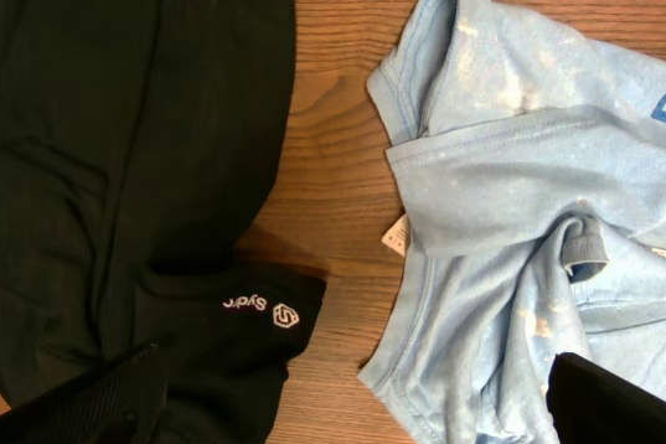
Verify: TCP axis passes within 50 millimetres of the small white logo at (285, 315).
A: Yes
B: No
B: No
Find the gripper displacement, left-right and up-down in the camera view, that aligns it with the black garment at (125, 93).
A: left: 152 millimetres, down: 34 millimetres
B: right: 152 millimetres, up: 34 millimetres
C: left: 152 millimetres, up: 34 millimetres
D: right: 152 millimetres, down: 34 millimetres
C: left: 152 millimetres, up: 34 millimetres
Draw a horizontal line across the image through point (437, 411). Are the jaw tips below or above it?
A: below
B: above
B: above
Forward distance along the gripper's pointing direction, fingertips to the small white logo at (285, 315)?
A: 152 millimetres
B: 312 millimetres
A: 152 millimetres
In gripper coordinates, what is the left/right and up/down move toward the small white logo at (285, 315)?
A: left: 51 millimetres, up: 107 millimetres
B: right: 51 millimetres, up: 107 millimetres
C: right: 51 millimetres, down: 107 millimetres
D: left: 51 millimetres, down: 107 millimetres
D: left: 51 millimetres, down: 107 millimetres
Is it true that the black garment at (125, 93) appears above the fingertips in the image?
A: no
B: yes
B: yes
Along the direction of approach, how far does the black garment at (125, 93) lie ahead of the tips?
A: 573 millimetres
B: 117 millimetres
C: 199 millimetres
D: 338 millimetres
C: 199 millimetres
